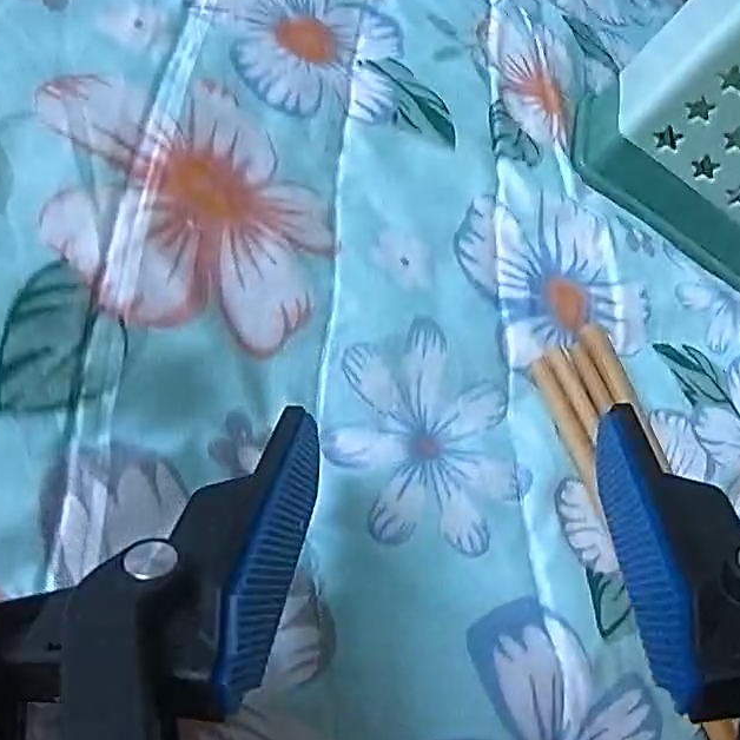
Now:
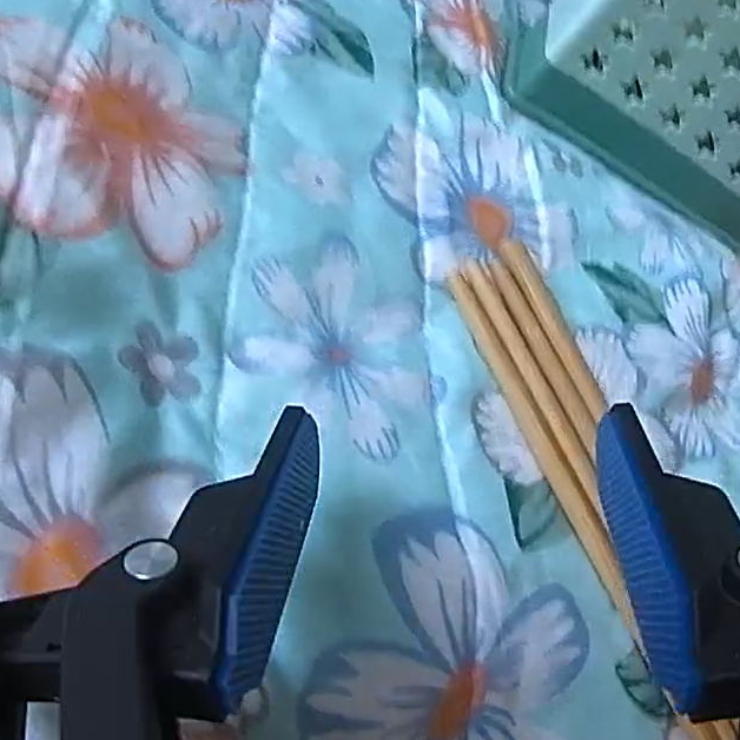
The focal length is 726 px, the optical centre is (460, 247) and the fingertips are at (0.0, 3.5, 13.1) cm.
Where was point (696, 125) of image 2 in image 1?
out of view
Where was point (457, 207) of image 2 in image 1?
[538, 289]
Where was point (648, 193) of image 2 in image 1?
[712, 270]
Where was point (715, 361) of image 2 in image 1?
out of view
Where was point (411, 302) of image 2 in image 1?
[497, 389]
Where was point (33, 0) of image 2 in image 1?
[110, 55]
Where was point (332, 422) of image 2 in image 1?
[424, 516]
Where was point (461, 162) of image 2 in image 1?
[540, 241]
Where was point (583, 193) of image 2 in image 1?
[655, 273]
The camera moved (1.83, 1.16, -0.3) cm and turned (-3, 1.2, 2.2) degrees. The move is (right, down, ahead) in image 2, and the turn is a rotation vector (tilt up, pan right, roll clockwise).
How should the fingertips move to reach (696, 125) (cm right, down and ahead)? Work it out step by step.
Same point in image 1: out of view, so can't triangulate
Depth by eye ≈ 25.7 cm
Right of the camera ≈ 8.8 cm
Down from the camera ≈ -4.5 cm
Offset = (right, down, depth) - fingertips = (8.8, -4.5, 25.7) - (0.0, 3.5, 13.1) = (8.8, -8.0, 12.6) cm
Between the fingers? no
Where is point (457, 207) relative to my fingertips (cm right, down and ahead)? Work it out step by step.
Same point in image 1: (538, 289)
Lens distortion: small
Corrected for the turn = (538, 289) rotated by (3, -1.2, -2.2) degrees = (523, 248)
Parallax in x = 523 - 457 = 66 px
Pixels from centre = 523 - 460 = 63 px
Depth = (focal length · move right - pixels from centre · move ahead) / parallax = (726 · 1.83 - 63 · (-0.3)) / 66 = (1328.58 - (-18.9)) / 66 = 1347.48 / 66 = 20.4 cm
Right of the camera = (x - centre x) · depth / focal length = (457 - 460) · 20.4 / 726 = -0.1 cm
Down from the camera = (y - centre y) · depth / focal length = (207 - 247) · 20.4 / 726 = -1.1 cm
Offset = (right, down, depth) - fingertips = (-0.1, -1.1, 20.4) - (0.0, 3.5, 13.1) = (-0.1, -4.6, 7.3) cm
Between the fingers? no
